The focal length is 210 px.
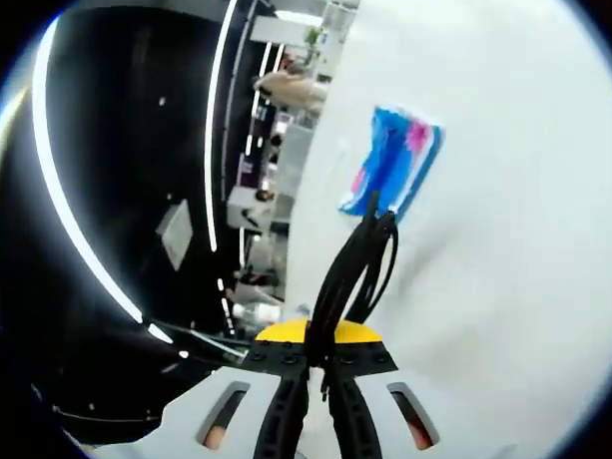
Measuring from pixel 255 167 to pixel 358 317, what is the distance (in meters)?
3.746

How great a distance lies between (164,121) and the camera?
2.188 metres

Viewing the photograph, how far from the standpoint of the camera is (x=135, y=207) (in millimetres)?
2133

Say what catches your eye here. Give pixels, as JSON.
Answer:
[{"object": "looped black cable", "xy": [357, 265]}]

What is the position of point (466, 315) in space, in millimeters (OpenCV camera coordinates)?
(100, 56, 96)

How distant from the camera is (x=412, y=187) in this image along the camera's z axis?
174mm

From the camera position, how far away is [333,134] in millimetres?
562

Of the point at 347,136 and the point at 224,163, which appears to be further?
the point at 224,163

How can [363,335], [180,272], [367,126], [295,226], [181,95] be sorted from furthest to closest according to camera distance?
[180,272] → [181,95] → [295,226] → [367,126] → [363,335]

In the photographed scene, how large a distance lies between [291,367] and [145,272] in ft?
11.724

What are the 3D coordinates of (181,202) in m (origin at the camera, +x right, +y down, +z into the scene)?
(-2.208, -0.466, 3.249)

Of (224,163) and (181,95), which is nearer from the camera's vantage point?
(181,95)

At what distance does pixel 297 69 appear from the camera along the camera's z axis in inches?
150.41

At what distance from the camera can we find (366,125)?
1.058 ft

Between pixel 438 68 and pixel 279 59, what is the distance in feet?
19.662

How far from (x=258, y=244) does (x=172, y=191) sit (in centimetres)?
236.0

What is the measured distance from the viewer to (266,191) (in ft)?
9.565

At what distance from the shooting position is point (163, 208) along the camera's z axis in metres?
2.825
